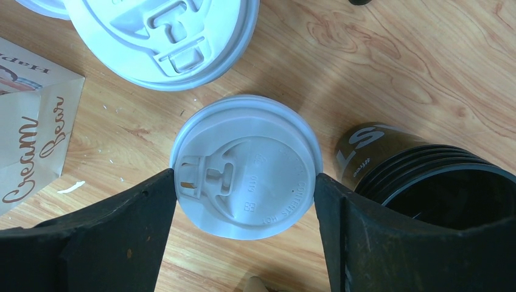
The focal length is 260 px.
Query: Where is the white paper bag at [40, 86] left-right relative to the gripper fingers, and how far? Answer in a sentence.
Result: The arm's lateral step to align the jaws with the white paper bag at [40, 86] is 14.2 centimetres to the left.
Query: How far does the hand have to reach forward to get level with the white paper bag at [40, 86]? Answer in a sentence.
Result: The approach depth from the fingertips to the white paper bag at [40, 86] is about 6.2 centimetres.
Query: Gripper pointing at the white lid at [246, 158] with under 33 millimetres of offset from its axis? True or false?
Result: true
